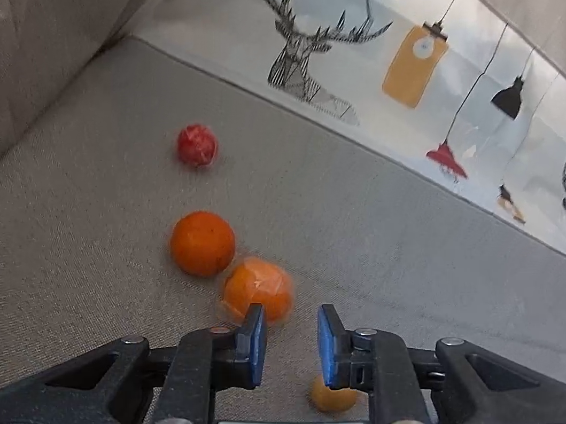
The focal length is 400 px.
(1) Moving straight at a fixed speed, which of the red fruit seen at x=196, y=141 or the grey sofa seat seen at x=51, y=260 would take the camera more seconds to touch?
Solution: The red fruit.
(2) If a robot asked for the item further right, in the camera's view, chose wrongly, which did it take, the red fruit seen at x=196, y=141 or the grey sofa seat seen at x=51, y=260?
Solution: The grey sofa seat.
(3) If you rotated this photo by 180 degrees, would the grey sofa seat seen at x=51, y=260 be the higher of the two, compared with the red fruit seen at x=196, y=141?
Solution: Yes.
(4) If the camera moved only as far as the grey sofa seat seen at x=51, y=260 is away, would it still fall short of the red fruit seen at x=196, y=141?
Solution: Yes.
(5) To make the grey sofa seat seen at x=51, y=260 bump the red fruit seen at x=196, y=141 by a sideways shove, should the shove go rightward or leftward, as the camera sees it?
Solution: Rightward.
